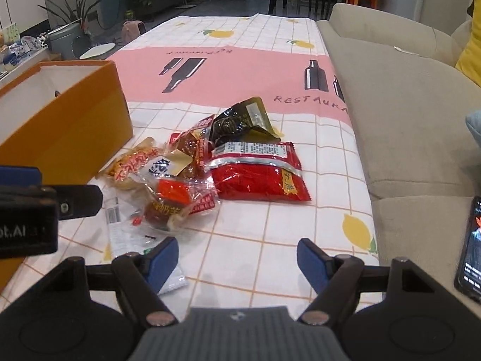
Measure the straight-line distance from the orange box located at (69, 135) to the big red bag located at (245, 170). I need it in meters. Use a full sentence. Measured point to point, the orange box located at (69, 135) and the big red bag located at (245, 170) are 0.197m apart.
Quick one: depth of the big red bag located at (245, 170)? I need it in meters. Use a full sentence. From the lens, the big red bag located at (245, 170) is about 0.268m away.
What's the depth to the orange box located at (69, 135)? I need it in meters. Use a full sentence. The camera is separated from the orange box located at (69, 135) by 0.242m.
